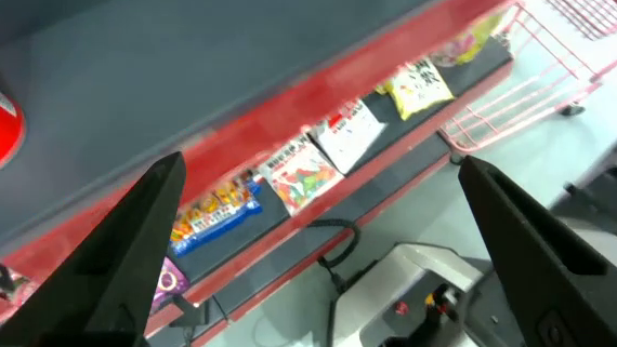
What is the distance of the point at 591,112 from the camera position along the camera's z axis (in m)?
1.419

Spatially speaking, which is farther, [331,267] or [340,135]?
[331,267]

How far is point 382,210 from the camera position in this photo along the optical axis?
1.138m

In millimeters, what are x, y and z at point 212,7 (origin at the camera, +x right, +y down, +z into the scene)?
(-75, -130, 277)

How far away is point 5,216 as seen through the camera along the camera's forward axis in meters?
0.204

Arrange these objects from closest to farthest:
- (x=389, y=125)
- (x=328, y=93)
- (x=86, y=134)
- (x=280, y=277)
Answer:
(x=86, y=134), (x=328, y=93), (x=389, y=125), (x=280, y=277)

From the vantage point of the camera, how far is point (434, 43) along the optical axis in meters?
0.316

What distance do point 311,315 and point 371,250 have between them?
11.02 inches

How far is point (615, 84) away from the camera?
4.837ft

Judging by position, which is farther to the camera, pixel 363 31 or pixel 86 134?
pixel 363 31

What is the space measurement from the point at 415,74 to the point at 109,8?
2.034 ft

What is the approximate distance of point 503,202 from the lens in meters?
0.103

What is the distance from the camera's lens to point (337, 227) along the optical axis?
3.499 feet

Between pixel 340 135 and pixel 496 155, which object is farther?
pixel 496 155

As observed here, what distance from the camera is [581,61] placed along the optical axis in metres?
1.210

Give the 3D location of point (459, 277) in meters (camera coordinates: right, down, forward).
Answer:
(0.396, 0.274, 0.939)

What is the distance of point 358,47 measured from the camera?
27.1 cm

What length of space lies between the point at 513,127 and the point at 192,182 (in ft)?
4.412

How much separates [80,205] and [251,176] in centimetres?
43.7

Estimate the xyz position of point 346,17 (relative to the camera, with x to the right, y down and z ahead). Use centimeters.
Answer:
(3.0, -12.1, 28.0)

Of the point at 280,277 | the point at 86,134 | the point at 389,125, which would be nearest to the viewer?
the point at 86,134

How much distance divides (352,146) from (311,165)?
0.305ft
